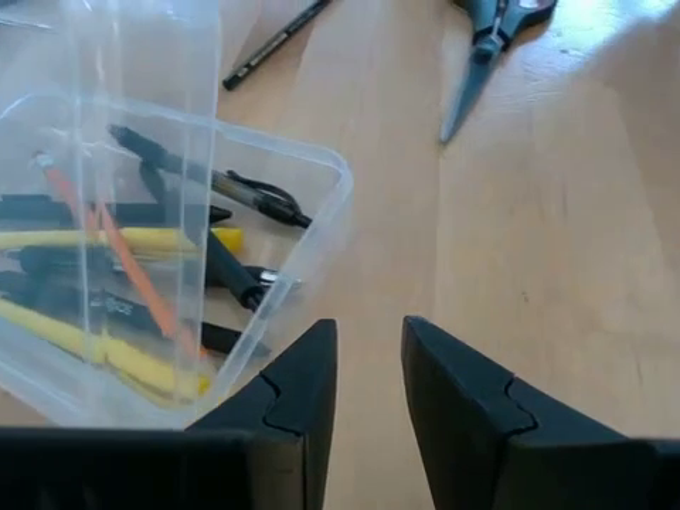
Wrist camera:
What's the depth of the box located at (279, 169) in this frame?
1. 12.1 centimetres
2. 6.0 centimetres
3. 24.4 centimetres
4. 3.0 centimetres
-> 3
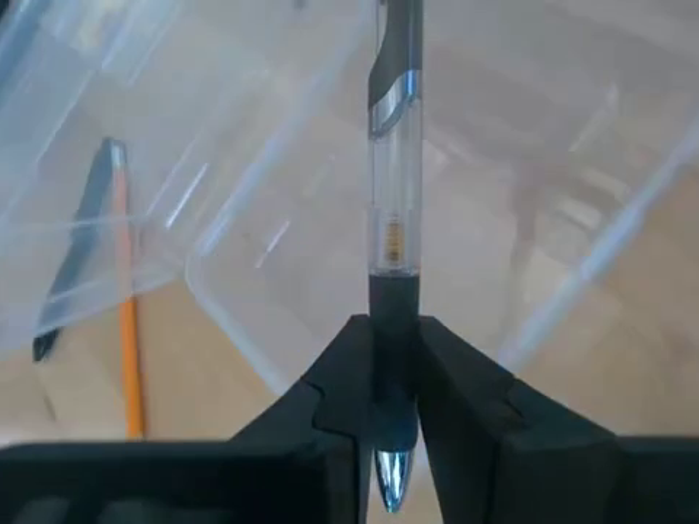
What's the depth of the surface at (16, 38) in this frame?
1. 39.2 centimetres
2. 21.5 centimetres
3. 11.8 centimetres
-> 1
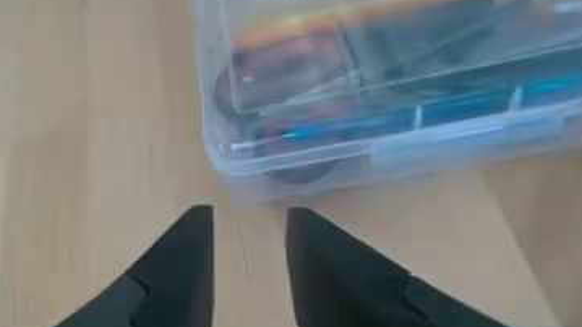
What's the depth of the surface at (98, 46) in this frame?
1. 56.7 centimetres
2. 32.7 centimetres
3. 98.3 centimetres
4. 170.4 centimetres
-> 2
